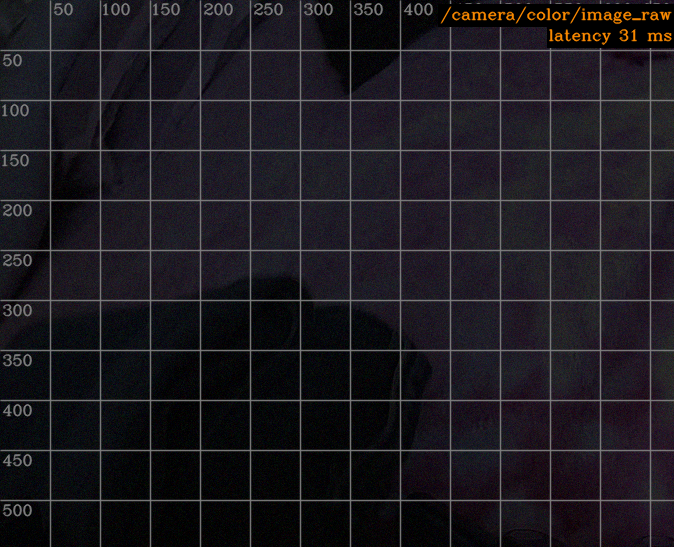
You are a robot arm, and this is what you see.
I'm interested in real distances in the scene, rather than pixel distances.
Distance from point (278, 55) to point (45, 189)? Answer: 0.388m.
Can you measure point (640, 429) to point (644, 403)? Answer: 0.007m.
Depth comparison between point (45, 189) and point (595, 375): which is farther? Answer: Point (45, 189).
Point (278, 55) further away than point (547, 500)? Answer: Yep.
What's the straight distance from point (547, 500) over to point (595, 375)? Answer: 0.035m.
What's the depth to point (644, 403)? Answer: 0.132m.
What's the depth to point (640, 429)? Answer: 0.129m.
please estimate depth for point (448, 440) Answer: 0.164m.
